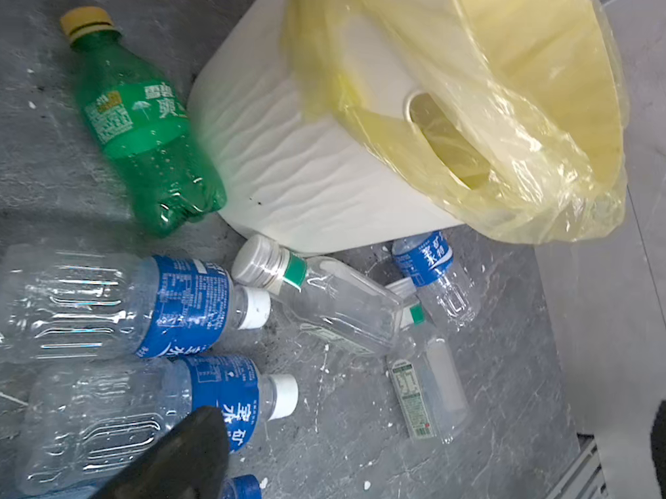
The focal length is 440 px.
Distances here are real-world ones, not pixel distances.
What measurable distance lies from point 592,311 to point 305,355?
583mm

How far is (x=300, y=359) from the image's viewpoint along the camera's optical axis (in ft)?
1.491

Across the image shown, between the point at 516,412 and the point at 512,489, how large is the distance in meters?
0.090

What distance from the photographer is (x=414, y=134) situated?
0.226 metres

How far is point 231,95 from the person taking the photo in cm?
34.0

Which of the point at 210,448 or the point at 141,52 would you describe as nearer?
the point at 210,448

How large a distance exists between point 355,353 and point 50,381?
24.6 cm

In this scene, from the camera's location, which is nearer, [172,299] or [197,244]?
[172,299]

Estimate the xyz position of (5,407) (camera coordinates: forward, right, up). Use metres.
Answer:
(0.334, -0.185, -0.083)

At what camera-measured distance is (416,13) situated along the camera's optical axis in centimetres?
18.7

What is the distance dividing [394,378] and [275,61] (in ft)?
1.118

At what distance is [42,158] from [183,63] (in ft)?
0.443

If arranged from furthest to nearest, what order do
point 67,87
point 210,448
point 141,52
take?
1. point 141,52
2. point 67,87
3. point 210,448

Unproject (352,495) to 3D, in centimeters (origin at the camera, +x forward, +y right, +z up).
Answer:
(46.4, 2.6, -21.5)

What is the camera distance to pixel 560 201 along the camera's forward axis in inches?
8.30

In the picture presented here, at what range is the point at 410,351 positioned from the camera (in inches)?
19.39

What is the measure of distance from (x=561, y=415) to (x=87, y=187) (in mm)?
730

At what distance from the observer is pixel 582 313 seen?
77.1cm

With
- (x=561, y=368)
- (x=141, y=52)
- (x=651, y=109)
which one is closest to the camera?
(x=141, y=52)

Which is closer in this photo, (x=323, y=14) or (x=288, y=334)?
(x=323, y=14)

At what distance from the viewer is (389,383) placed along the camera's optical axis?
1.683 feet

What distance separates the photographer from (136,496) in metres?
0.085

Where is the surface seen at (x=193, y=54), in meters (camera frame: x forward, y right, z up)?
(0.438, -0.127, 0.174)
